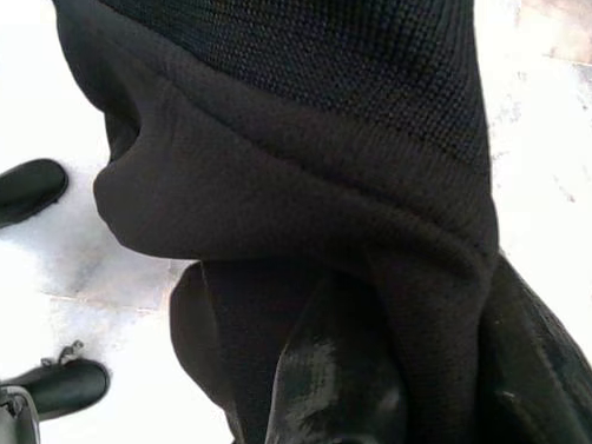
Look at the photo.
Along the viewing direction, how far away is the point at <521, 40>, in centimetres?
It's about 93.6 centimetres away.
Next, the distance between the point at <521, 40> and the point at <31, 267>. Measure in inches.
The distance is about 37.9 inches.
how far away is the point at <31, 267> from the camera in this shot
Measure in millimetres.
It's about 681 millimetres away.
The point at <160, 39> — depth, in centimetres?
The depth is 8.0 centimetres.
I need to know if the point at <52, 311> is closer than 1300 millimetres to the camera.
Yes.
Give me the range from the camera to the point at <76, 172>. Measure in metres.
0.713 metres from the camera.
